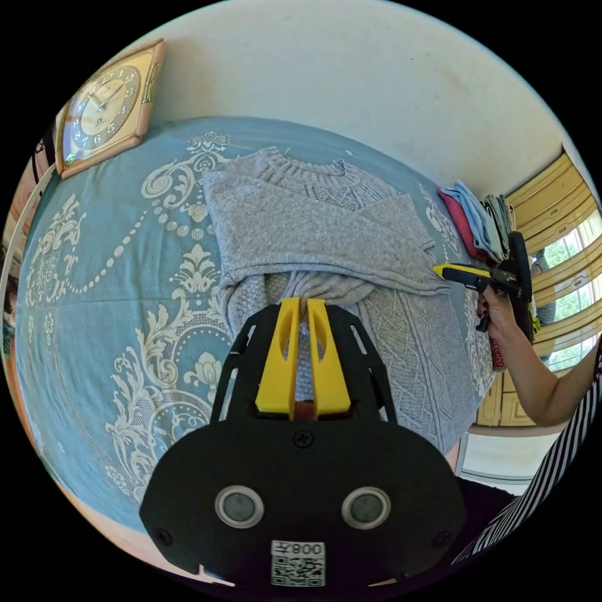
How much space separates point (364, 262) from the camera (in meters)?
0.312

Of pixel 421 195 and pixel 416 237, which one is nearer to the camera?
pixel 416 237

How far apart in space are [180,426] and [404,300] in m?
0.436

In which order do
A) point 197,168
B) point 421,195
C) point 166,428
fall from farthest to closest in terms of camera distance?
point 421,195
point 197,168
point 166,428

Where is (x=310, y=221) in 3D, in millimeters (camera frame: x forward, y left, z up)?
(298, -13, 153)

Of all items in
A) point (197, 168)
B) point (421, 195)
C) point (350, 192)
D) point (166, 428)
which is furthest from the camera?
point (421, 195)

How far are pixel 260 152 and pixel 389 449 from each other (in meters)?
0.505

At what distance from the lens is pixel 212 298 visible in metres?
0.228

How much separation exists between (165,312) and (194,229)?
14.0 centimetres

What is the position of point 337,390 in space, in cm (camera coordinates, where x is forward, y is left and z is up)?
(6.7, -1.4, -3.5)

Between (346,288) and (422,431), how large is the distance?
34.0 cm

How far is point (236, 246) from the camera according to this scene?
0.230 m

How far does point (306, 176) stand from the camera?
338 millimetres

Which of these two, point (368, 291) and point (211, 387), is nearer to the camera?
point (211, 387)

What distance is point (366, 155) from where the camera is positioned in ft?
1.559

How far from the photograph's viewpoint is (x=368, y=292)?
292mm

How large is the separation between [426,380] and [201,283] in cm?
45.1

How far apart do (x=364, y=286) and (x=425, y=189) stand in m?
0.762

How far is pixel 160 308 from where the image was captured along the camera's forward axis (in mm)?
198

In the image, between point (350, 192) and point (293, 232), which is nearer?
point (293, 232)

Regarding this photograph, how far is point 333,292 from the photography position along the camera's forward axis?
0.875ft

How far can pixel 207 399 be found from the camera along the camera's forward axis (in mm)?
192

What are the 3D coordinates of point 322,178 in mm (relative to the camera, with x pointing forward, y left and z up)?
(351, -46, 300)
